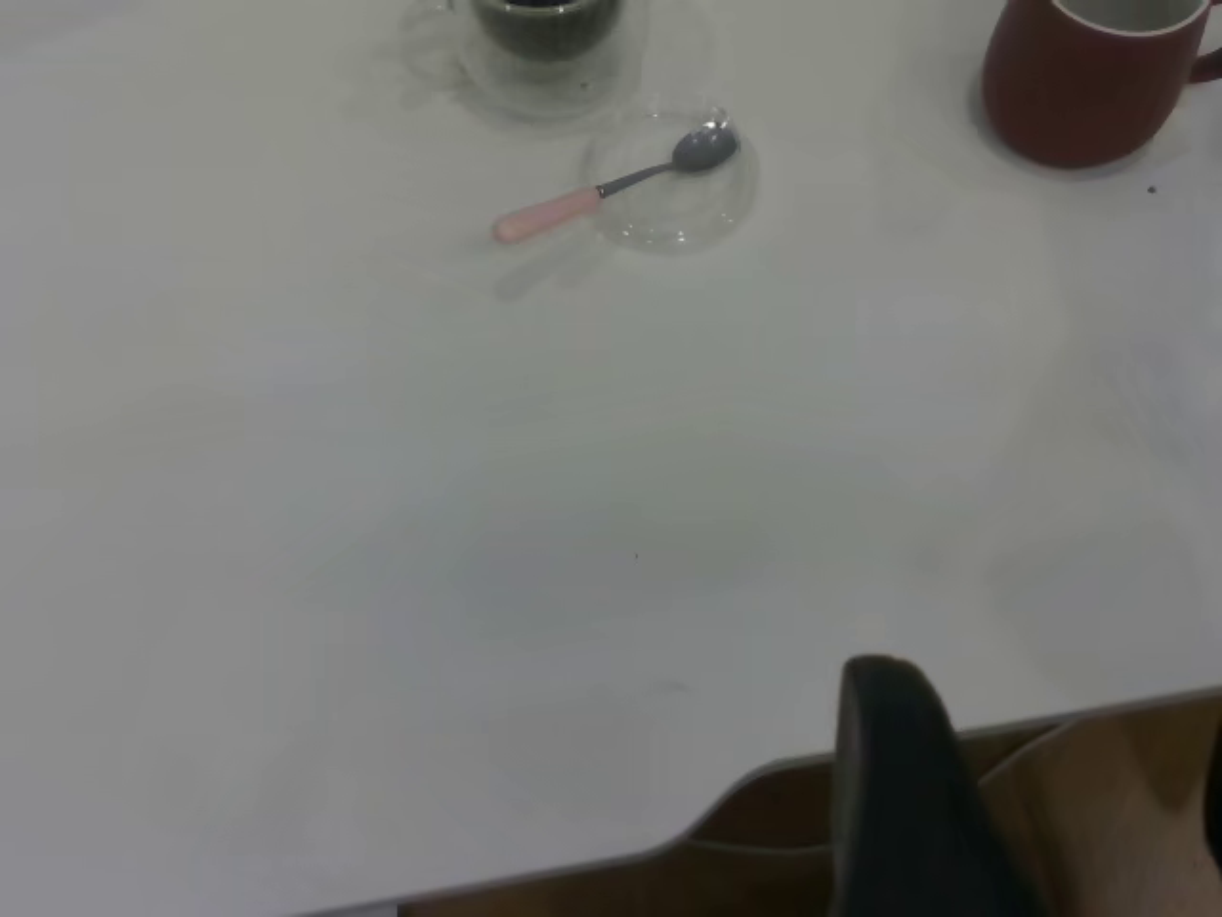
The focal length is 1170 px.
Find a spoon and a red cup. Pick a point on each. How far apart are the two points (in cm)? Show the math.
Spoon: pixel (711, 144), depth ≈ 59.7 cm
Red cup: pixel (1083, 77), depth ≈ 52.9 cm
Offset in the image plane ≈ 16.2 cm
Depth offset = 59.7 - 52.9 = 6.8 cm
Distance = √(offset in the image plane² + depth offset²) = √(16.2² + 6.8²) = 17.6 cm
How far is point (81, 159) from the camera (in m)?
0.609
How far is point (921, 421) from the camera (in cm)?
53.0
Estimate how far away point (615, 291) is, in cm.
56.5
